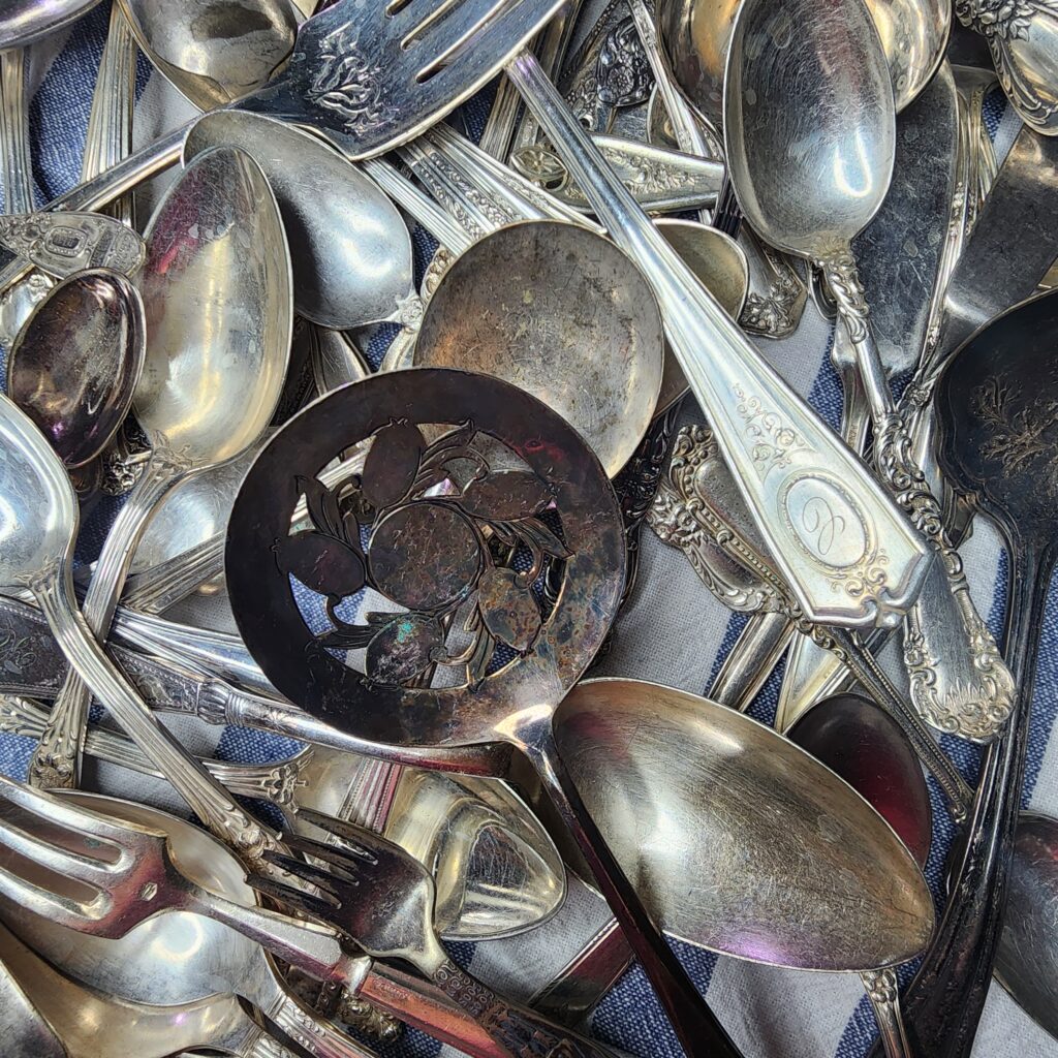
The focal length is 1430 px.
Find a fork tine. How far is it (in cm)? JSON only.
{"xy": [291, 896], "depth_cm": 30.4}
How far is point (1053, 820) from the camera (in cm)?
32.6
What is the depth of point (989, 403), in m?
0.331
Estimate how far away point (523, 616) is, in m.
0.304
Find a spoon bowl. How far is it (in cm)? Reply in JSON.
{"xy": [740, 832], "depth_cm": 32.4}
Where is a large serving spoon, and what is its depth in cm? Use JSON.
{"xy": [188, 355], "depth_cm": 34.6}
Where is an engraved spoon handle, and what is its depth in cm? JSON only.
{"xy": [756, 413], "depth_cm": 30.6}
